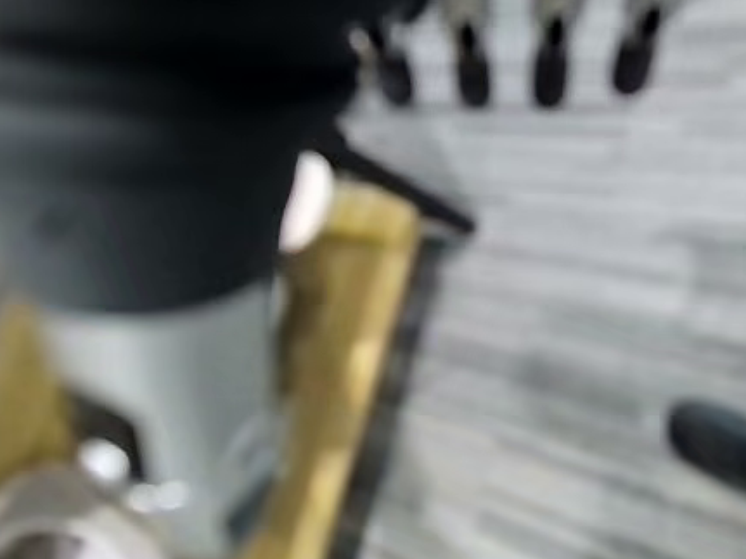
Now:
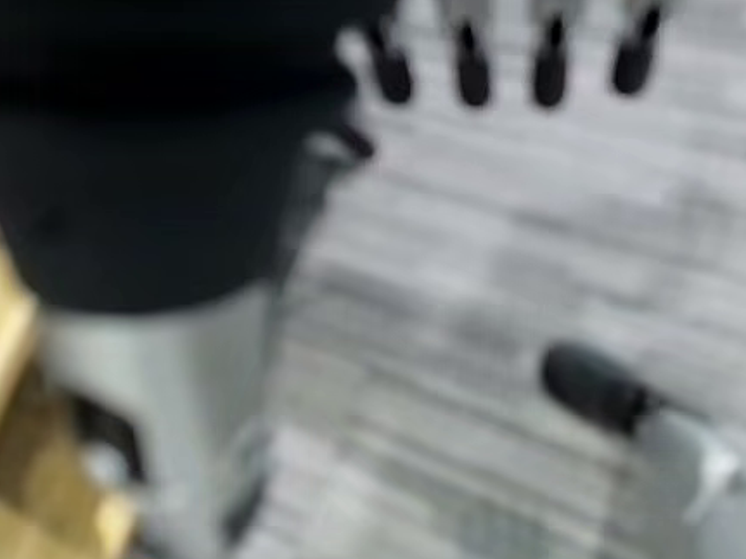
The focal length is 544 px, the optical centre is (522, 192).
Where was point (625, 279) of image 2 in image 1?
[745, 326]
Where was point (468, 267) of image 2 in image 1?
[579, 329]
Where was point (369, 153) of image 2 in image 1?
[470, 228]
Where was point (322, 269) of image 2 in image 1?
[444, 344]
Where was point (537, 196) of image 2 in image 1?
[638, 249]
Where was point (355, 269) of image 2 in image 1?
[473, 340]
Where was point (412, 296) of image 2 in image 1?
[529, 363]
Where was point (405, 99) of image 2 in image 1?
on the gripper
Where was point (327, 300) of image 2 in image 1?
[452, 373]
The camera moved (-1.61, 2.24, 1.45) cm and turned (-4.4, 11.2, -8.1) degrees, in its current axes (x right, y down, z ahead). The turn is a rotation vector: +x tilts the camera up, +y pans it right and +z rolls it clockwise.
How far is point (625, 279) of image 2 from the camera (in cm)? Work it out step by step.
Match in image 1: (745, 326)
Lens distortion: small
Without the rotation = (745, 326) rotated by (4.4, -11.2, 8.1) degrees = (610, 297)
Parallax in y = 297 − 279 = 18 px
Pixels from centre = 297 − 192 = 105 px
Depth = (focal length × move down − pixels from centre × move ahead) / parallax = (544 × 2.24 − 105 × 1.45) / 18 = (1218.56 − 152.25) / 18 = 1066.31 / 18 = 59.2 cm
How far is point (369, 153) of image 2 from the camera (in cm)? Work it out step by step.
Match in image 1: (470, 228)
Lens distortion: small
Without the rotation = (470, 228) rotated by (4.4, -11.2, 8.1) degrees = (358, 171)
Parallax in y = 171 − 153 = 18 px
Pixels from centre = 171 − 192 = -21 px
Depth = (focal length × move down − pixels from centre × move ahead) / parallax = (544 × 2.24 − (-21) × 1.45) / 18 = (1218.56 − (-30.45)) / 18 = 1249.01 / 18 = 69.4 cm
